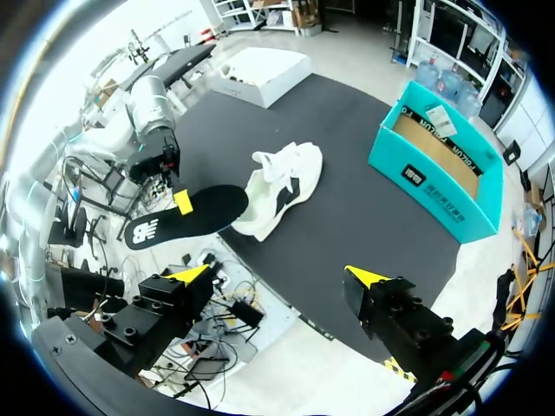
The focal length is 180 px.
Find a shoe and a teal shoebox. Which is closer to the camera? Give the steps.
Shoe: at (286, 181), depth: about 40.1 cm
Teal shoebox: at (430, 171), depth: about 28.9 cm
Depths: 28.9 < 40.1
Answer: teal shoebox
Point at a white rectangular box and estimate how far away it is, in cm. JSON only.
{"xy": [258, 75], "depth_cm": 54.6}
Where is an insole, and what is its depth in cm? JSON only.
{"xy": [218, 205], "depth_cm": 33.6}
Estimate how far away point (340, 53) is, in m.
1.884
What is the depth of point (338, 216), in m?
0.436
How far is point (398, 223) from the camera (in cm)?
39.5
